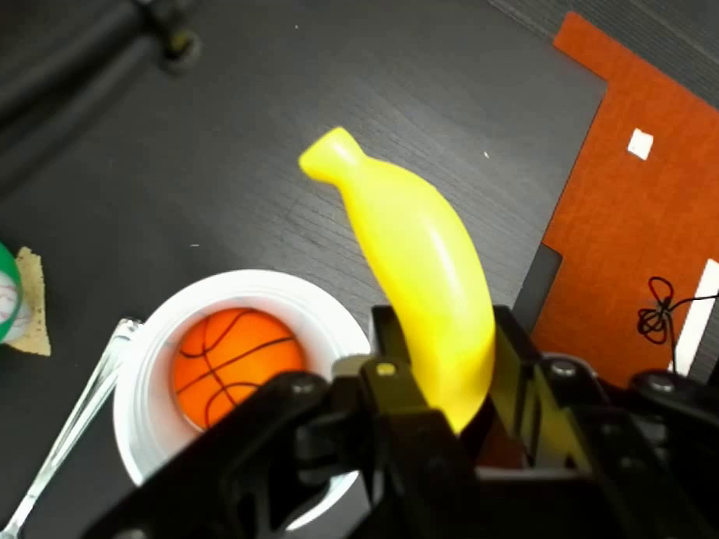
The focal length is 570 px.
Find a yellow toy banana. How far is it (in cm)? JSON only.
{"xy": [411, 234], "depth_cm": 15.4}
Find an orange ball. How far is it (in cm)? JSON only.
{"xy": [238, 347], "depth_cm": 26.6}
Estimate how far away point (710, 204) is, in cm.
135.6
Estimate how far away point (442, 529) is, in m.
0.074
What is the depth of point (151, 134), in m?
0.322
